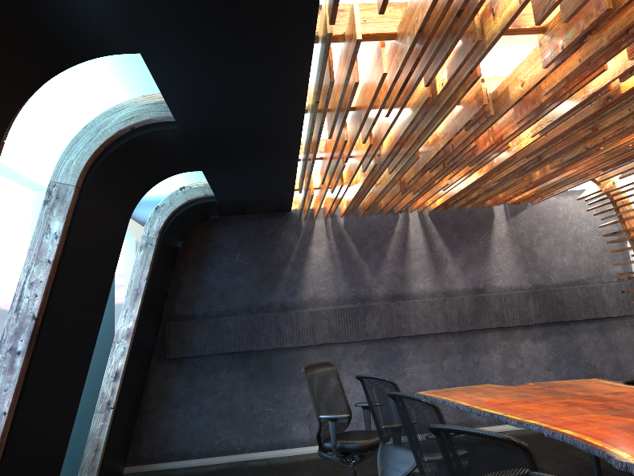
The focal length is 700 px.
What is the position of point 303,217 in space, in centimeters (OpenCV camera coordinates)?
(-18, -29, 983)

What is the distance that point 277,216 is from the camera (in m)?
9.81

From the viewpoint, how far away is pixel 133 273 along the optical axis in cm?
800

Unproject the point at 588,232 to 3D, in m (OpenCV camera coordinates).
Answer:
(3.88, -0.07, 10.02)

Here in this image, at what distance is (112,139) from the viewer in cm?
488

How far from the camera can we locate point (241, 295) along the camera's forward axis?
9679 mm

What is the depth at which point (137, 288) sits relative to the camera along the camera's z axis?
26.2 feet

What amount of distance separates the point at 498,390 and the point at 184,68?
4871mm

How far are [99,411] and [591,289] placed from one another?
650 centimetres

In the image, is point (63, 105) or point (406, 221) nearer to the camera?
point (63, 105)

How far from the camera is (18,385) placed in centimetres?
466

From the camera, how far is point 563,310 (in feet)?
32.4

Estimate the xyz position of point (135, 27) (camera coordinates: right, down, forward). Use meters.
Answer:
(-0.84, -0.96, 3.16)

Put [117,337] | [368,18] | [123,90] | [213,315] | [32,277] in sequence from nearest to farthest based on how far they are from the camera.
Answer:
[368,18]
[32,277]
[123,90]
[117,337]
[213,315]

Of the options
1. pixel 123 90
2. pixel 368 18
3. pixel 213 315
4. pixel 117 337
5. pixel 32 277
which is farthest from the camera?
pixel 213 315

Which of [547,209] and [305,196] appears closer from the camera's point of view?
[305,196]

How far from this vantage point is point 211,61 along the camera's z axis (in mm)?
3662

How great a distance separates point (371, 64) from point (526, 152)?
267cm

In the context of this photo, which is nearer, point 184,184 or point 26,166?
point 26,166

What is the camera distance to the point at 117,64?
5.06 metres

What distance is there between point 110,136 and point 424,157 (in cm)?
282

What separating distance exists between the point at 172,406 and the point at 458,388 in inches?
151

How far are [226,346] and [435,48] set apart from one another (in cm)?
687
